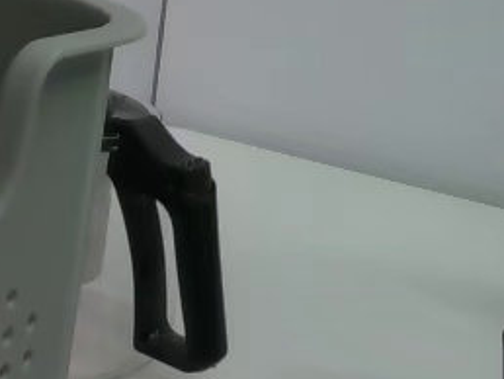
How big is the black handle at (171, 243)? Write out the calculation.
Physical size ~ 11.1 cm
Edge pixels: (151, 114), (191, 371)
Size in pixels = sqrt((191 - 151)**2 + (371 - 114)**2) = 260 px
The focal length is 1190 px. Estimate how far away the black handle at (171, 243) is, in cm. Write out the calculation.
Depth = focal length * physical size / size in pixels = 1190 * 11.1 / 260 = 50.8 cm
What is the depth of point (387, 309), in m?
0.658
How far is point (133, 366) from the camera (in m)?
0.539
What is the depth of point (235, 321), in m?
0.611
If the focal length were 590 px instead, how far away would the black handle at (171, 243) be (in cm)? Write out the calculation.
Depth = focal length * physical size / size in pixels = 590 * 11.1 / 260 = 25.2 cm
